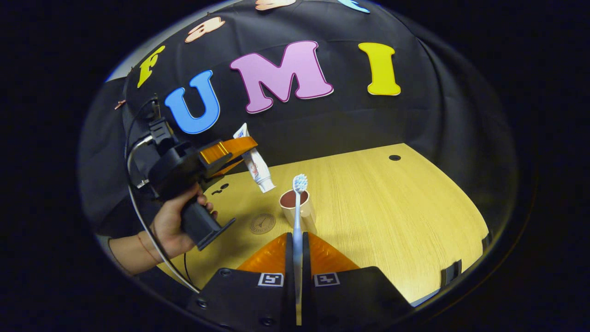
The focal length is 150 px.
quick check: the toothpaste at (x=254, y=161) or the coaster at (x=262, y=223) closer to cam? the toothpaste
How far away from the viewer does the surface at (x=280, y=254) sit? approx. 9.8 centimetres
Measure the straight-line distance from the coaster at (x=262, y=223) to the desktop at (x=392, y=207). approx. 36.9 centimetres
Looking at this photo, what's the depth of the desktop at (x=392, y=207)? approx. 31.5 centimetres
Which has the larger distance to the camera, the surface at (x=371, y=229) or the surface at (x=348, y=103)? the surface at (x=348, y=103)
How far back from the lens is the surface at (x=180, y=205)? approx. 13.9 centimetres
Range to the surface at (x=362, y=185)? approx. 43.6 centimetres
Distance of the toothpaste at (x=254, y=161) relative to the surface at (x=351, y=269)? approx. 22.3 centimetres
